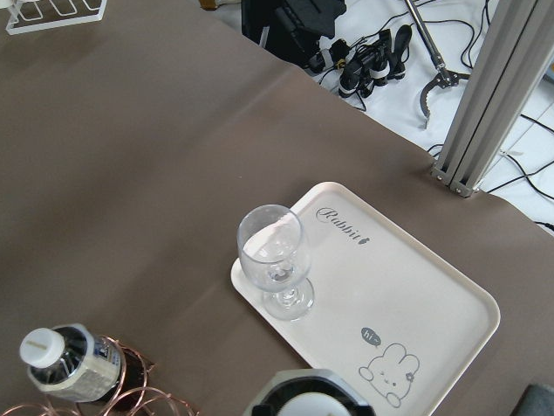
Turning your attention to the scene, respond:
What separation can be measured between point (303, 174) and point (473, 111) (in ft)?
0.863

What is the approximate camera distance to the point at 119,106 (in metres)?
0.773

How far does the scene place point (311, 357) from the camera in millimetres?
511

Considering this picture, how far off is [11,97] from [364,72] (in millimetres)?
713

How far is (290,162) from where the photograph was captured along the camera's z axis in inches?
26.07

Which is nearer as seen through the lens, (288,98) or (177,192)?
(177,192)

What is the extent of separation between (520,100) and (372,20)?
0.625m

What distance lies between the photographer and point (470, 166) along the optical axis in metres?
0.542

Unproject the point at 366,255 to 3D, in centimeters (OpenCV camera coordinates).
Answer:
(12.6, 6.7, 56.8)

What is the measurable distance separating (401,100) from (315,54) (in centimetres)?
20.9

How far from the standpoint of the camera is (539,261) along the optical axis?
1.757ft

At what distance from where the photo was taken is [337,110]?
27.67 inches

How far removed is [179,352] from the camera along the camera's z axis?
535 mm

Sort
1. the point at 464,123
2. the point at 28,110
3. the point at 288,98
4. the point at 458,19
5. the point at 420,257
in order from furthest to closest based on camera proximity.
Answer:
the point at 458,19, the point at 28,110, the point at 288,98, the point at 420,257, the point at 464,123

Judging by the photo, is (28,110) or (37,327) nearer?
(37,327)

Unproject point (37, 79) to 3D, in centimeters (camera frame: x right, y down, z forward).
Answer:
(-49.9, -26.7, 83.9)

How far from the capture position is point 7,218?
2.210 feet

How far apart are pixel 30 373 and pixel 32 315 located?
10.34 inches

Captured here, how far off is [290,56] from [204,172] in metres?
0.362

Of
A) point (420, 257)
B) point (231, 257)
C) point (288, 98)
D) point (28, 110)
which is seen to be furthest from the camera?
point (28, 110)

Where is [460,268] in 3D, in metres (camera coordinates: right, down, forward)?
(0.247, 0.082, 0.544)

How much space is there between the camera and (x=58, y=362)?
353 millimetres

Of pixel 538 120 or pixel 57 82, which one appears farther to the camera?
pixel 57 82
